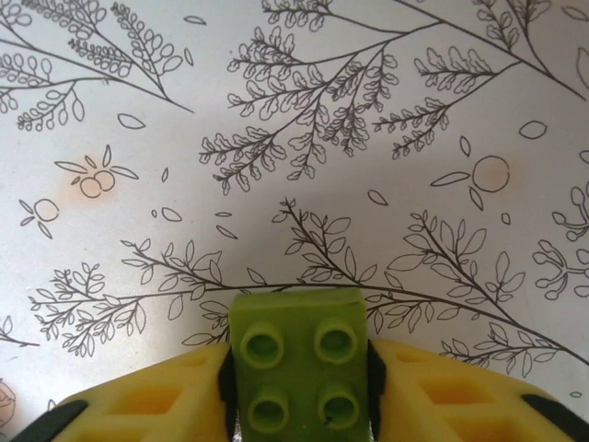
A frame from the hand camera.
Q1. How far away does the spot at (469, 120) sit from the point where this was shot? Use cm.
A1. ~8.4 centimetres.

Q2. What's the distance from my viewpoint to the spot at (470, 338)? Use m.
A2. ~0.093 metres.

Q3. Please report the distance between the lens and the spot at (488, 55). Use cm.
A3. ~8.2 centimetres.

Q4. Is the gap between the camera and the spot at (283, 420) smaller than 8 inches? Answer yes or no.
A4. Yes.

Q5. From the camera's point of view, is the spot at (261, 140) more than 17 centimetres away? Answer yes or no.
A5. No.

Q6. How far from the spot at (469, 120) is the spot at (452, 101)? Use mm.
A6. ~6 millimetres.

